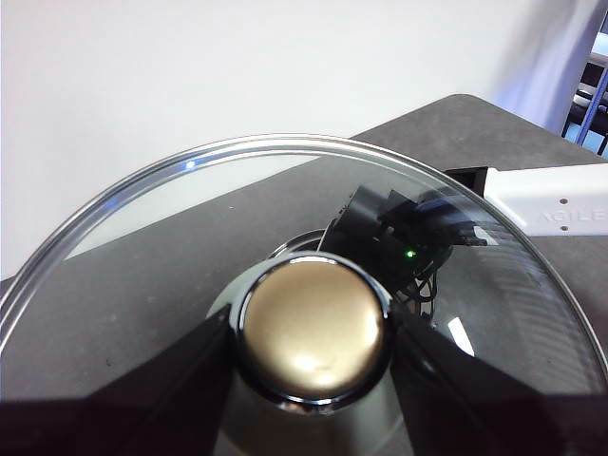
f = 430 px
**Of the two, the surface at 192,35 and the surface at 374,298, which one is farther back?**
Of the surface at 192,35 and the surface at 374,298, the camera is farther from the surface at 192,35.

**Estimate how far the surface at 205,164 lies from the surface at 192,35 in the physical scene.**
In the real scene, the surface at 192,35 and the surface at 205,164 are separated by 23.9 in, point to point.

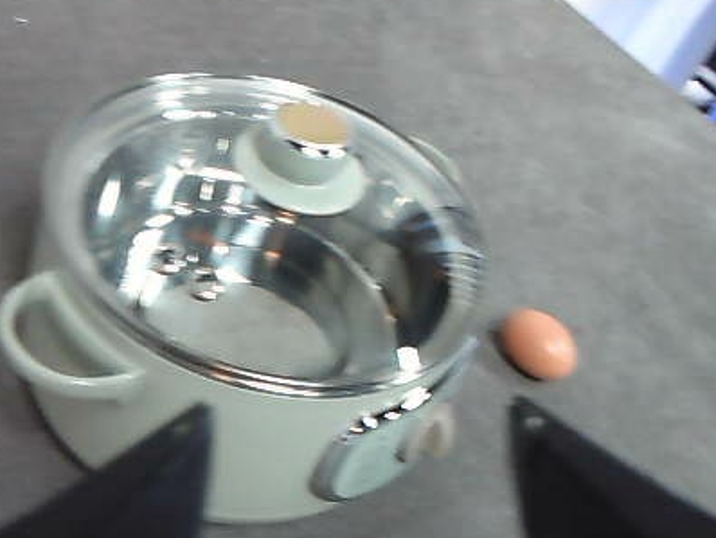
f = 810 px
**Of the two, the surface at 432,418 and the surface at 695,42, which one is farther back?**
Of the surface at 432,418 and the surface at 695,42, the camera is farther from the surface at 695,42.

**Estimate how far the surface at 517,35 lies from the surface at 695,42 in the physical scene.**
In the real scene, the surface at 695,42 and the surface at 517,35 are separated by 31.2 in, point to point.

